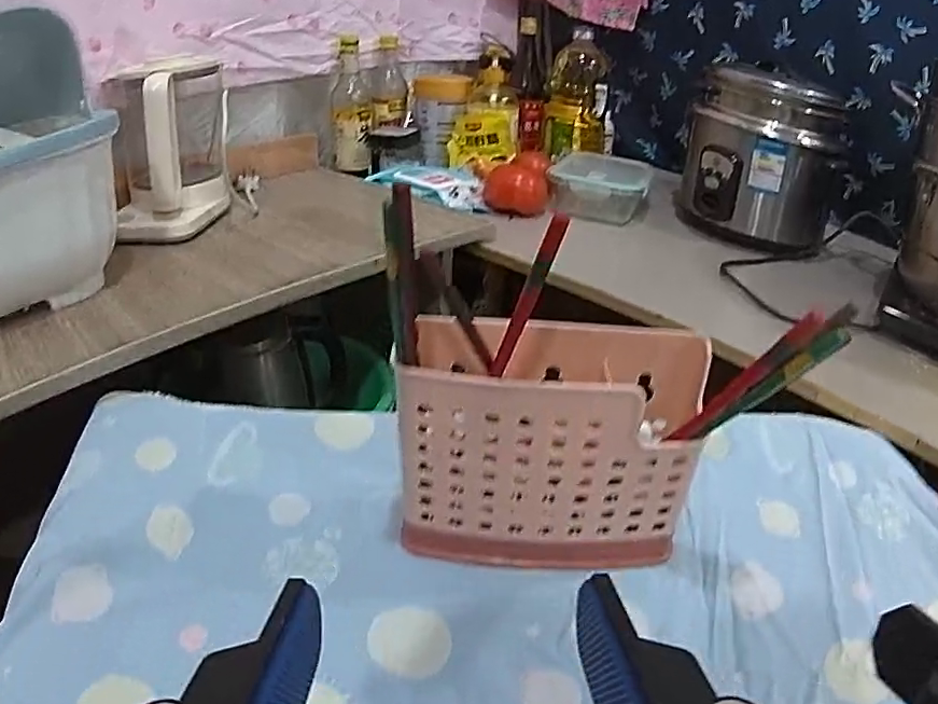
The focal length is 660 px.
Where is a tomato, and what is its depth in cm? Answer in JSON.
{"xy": [517, 187], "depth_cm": 91.7}
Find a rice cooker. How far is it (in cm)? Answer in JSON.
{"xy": [765, 154], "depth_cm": 80.0}
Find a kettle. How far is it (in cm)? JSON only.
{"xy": [172, 149], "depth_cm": 69.6}
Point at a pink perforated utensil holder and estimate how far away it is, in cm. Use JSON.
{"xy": [544, 461], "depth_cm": 38.1}
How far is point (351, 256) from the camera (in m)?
0.719
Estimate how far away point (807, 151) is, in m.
0.781
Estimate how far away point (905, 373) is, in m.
0.620
